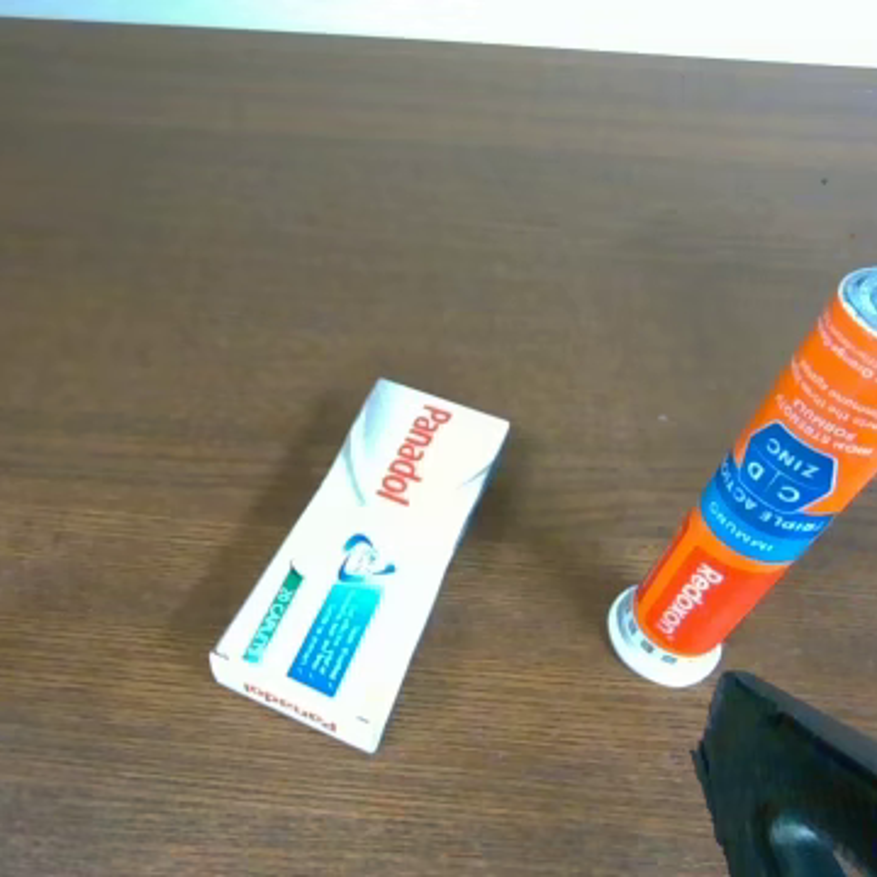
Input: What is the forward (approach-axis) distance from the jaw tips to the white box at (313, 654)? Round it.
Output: 0.10 meters.
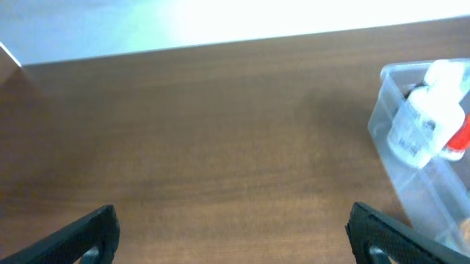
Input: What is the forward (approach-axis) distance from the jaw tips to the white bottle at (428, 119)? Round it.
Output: 0.18 meters.
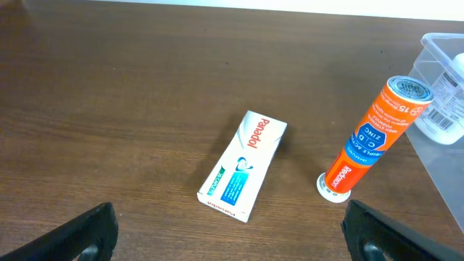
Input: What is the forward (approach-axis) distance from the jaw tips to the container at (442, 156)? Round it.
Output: 0.14 meters.
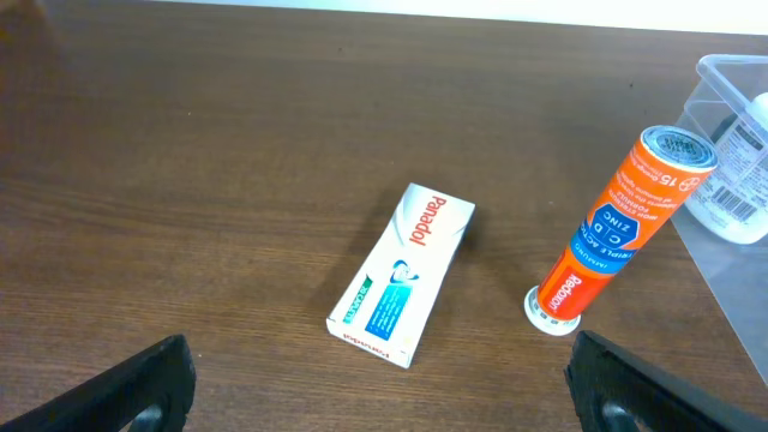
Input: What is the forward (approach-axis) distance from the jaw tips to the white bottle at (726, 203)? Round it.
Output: 0.17 meters.
